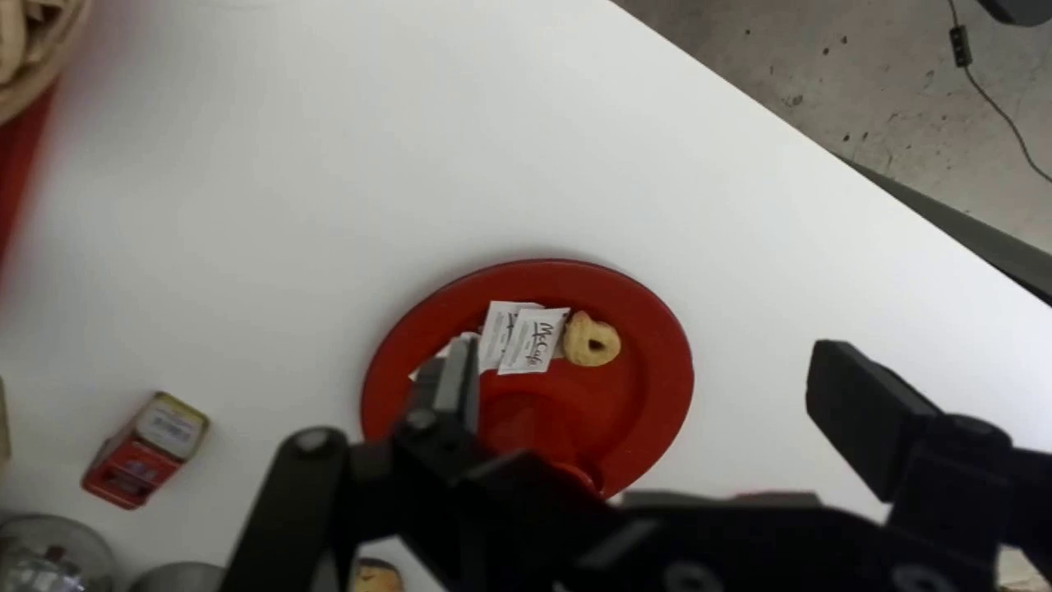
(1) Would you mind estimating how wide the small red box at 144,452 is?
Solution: ~4.9 centimeters
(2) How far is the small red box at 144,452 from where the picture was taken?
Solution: ~41.4 centimeters
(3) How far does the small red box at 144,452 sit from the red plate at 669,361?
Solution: ~38.4 centimeters
